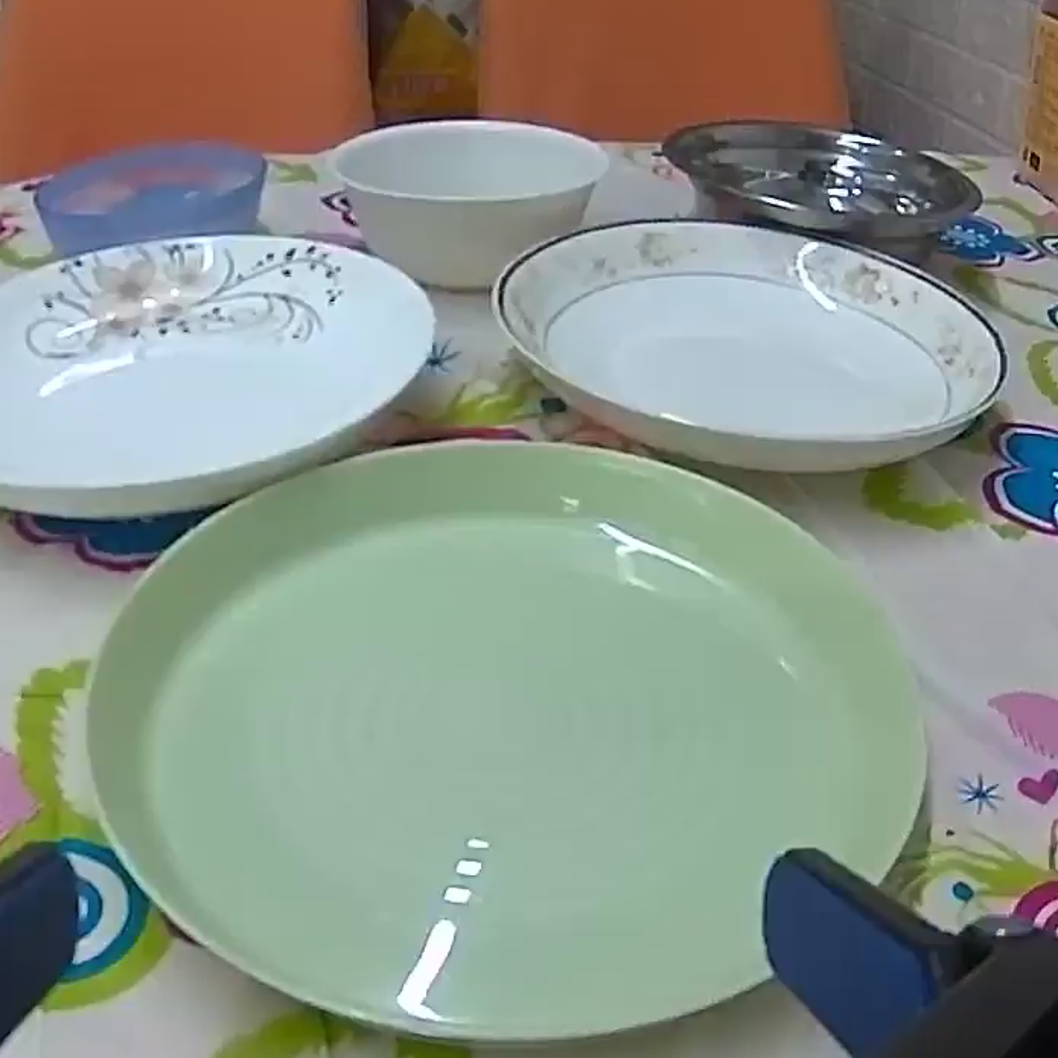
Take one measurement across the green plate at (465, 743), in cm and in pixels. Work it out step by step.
Real span ≈ 17.8 cm
Edge pixels: (90, 741), (923, 741)
Span in pixels = 923 - 90 = 833 px
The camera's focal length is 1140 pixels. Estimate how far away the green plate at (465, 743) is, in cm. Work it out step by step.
Distance = focal length × real span / span in pixels = 1140 × 17.8 / 833 = 24.4 cm
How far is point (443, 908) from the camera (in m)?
0.214
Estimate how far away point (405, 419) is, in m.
0.365
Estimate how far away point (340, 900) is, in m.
0.214
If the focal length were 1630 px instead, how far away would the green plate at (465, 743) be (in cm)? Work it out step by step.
Distance = focal length × real span / span in pixels = 1630 × 17.8 / 833 = 34.8 cm
